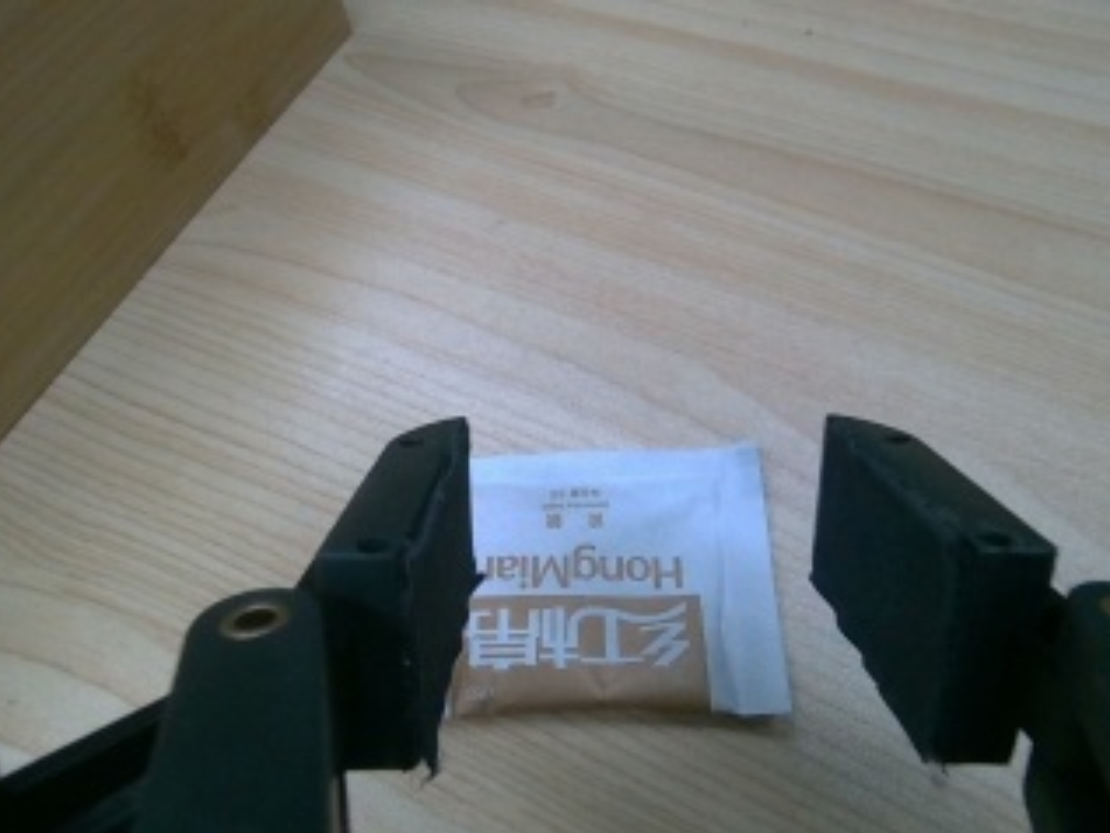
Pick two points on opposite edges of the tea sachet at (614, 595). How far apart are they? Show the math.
Physical size ≈ 4.7 cm
Endpoints: (613, 454), (616, 702)
Size in pixels = √((616 - 613)² + (702 - 454)²) = 248 px
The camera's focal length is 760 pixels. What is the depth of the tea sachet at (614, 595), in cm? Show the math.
Depth = focal length × physical size / size in pixels = 760 × 4.7 / 248 = 14.4 cm
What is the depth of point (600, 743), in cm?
12.8
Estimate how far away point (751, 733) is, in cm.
12.7
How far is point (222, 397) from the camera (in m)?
0.167
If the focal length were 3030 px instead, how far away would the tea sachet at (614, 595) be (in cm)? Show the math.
Depth = focal length × physical size / size in pixels = 3030 × 4.7 / 248 = 57.4 cm
